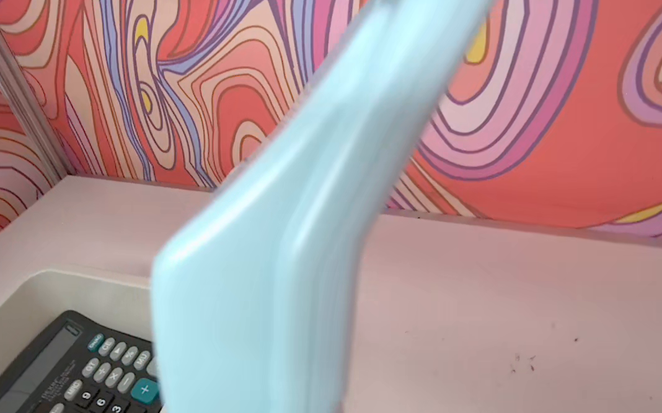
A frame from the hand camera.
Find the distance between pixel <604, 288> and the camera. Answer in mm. About 472 mm
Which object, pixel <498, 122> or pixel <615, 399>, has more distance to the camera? Pixel <498, 122>
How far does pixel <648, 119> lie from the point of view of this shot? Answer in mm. About 490 mm
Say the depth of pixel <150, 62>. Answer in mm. About 631 mm
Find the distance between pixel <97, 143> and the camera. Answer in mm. About 757 mm
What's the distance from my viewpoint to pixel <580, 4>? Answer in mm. About 457 mm
